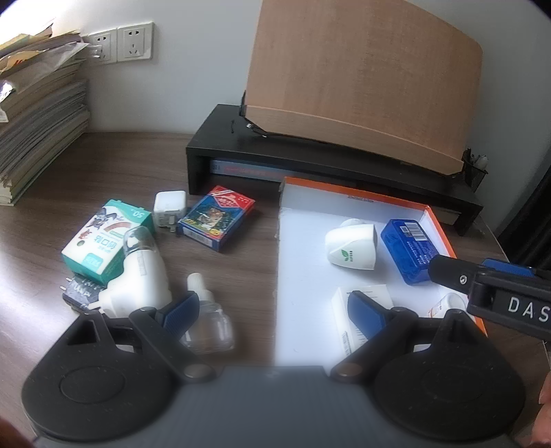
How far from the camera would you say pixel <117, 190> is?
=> roughly 33.8 cm
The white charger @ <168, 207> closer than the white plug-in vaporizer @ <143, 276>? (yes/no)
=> no
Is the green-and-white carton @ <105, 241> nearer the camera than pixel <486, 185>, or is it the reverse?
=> the green-and-white carton @ <105, 241>
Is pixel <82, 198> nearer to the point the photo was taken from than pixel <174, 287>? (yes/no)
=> no
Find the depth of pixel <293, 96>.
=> roughly 32.7 cm
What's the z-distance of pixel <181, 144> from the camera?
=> roughly 46.0 cm
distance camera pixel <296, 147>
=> roughly 34.0 cm
